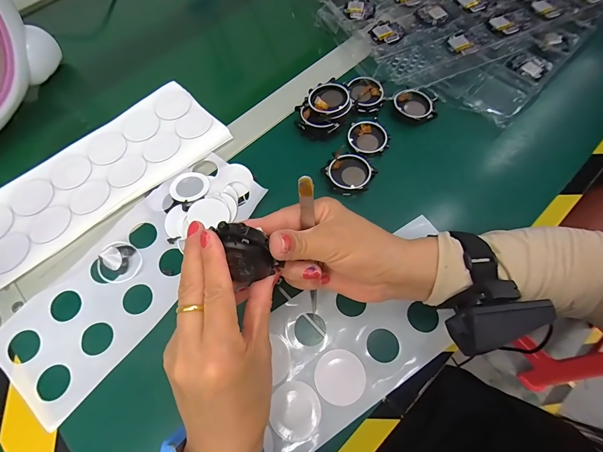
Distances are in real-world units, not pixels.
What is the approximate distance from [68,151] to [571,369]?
111.4 centimetres

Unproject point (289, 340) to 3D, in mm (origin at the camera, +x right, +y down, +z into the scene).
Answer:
(-11, 103, 295)

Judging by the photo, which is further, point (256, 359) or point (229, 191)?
point (229, 191)

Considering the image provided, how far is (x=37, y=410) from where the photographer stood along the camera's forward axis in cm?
27.4

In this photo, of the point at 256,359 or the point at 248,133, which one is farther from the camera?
the point at 248,133

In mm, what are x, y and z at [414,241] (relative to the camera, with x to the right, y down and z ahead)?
(86, 12, 250)

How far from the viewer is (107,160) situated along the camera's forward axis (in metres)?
0.38

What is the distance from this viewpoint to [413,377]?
0.925ft

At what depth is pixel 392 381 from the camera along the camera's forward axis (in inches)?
11.03

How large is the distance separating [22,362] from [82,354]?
0.05 meters

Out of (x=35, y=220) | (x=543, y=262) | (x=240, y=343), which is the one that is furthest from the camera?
(x=35, y=220)

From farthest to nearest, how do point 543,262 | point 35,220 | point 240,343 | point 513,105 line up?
point 513,105, point 35,220, point 543,262, point 240,343

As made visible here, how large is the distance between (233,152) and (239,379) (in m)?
0.26

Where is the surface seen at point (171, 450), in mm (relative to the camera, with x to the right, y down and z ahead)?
(-81, 140, 204)

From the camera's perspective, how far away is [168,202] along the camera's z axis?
348 millimetres

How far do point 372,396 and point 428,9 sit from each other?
0.47m

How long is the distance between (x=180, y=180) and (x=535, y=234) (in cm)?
33.7

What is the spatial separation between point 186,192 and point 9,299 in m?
0.19

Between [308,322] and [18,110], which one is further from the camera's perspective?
[18,110]

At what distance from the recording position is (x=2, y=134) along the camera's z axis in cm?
40.1

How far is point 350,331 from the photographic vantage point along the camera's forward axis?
29.7 centimetres

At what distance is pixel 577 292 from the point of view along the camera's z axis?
0.854ft

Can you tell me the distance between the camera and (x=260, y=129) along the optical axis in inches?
14.97
